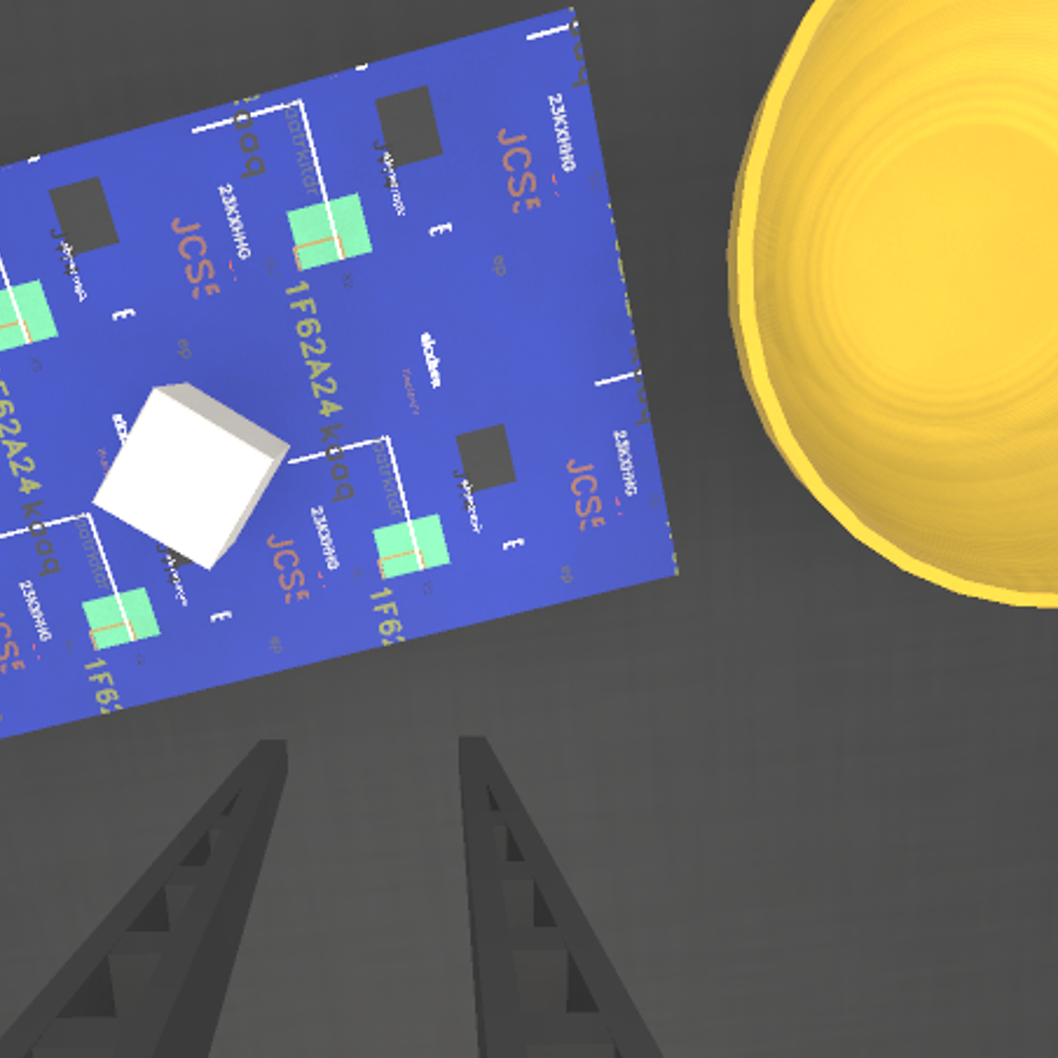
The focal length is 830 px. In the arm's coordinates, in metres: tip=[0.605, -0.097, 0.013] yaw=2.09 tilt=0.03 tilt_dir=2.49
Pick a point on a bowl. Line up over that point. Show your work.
Bowl: pixel (1014, 256)
Spot straight below the gripper: (385, 600)
Offset right in the picture ≈ 0.161 m
Offset up in the picture ≈ 0.081 m
Picture right, in the arm's axes = (cos(yaw), sin(yaw)) = (cos(2.09), sin(2.09)) = (-0.496, 0.868)
Picture up, in the arm's axes = (-sin(yaw), cos(yaw)) = (-0.868, -0.496)
Move = offset right × picture right + offset up × picture up = 0.161 × (-0.496, 0.868) + 0.081 × (-0.868, -0.496) = (-0.150, 0.100) m
Goal = tip + move = (0.605, -0.097) + (-0.150, 0.100) = (0.455, 0.003) m
Length of the move = √((-0.150)² + 0.100²) = 0.180 m
Lined up to begin with (within 0.02 m)? 0.180 ≥ 0.02, so no
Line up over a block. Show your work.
Block: pixel (190, 471)
Spot straight below the gripper: (385, 600)
Offset right in the picture ≈ -0.040 m
Offset up in the picture ≈ 0.038 m
Picture right, in the arm's axes = (cos(yaw), sin(yaw)) = (cos(2.09), sin(2.09)) = (-0.496, 0.868)
Picture up, in the arm's axes = (-sin(yaw), cos(yaw)) = (-0.868, -0.496)
Move = offset right × picture right + offset up × picture up = -0.040 × (-0.496, 0.868) + 0.038 × (-0.868, -0.496) = (-0.013, -0.054) m
Goal = tip + move = (0.605, -0.097) + (-0.013, -0.054) = (0.592, -0.151) m
Length of the move = √((-0.013)² + (-0.054)²) = 0.056 m
Lined up to begin with (within 0.02 m)? 0.056 ≥ 0.02, so no
